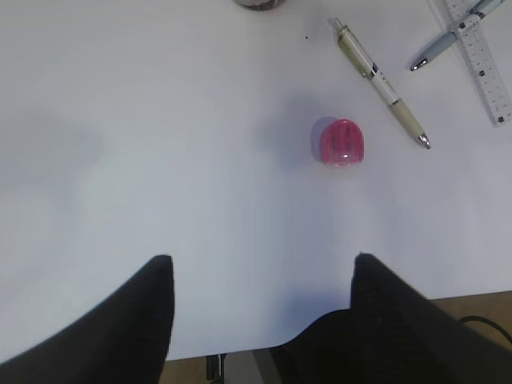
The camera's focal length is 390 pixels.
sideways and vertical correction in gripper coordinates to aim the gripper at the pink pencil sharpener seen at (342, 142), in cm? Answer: 7.2 to the right; 2.2 down
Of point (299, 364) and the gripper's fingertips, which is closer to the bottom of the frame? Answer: point (299, 364)
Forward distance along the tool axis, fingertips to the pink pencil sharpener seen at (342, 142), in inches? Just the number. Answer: 9.3
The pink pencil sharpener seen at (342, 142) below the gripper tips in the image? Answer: no
